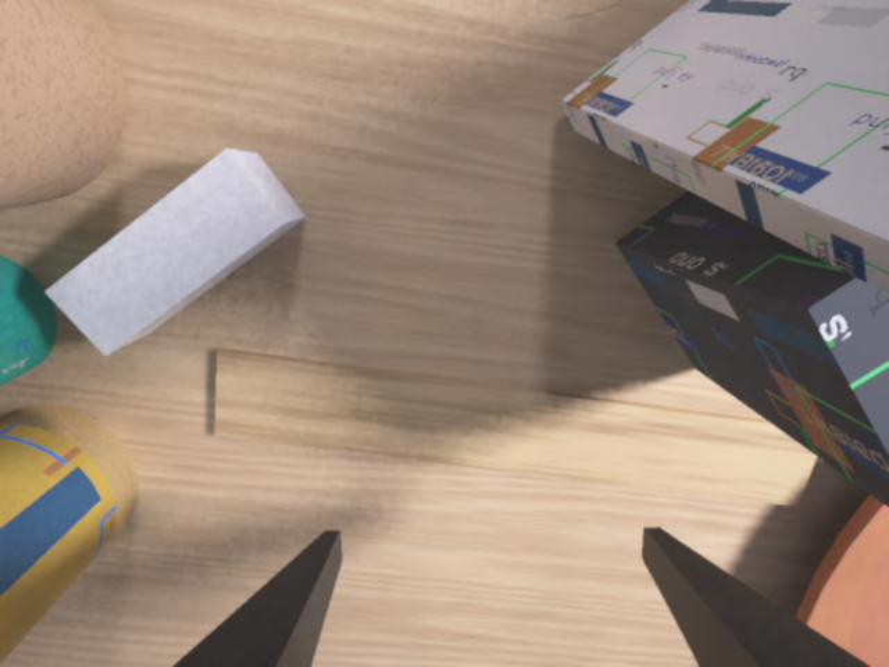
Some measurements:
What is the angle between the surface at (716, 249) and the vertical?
0°
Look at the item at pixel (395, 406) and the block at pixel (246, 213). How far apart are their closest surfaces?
1.8 cm
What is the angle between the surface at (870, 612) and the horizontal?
0°
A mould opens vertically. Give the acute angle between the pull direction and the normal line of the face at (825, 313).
0°
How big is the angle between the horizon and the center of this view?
74°
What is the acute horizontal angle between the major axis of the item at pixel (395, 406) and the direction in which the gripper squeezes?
10°
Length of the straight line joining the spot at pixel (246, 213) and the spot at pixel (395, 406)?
8.2 cm
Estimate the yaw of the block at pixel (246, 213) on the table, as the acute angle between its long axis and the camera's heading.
60°
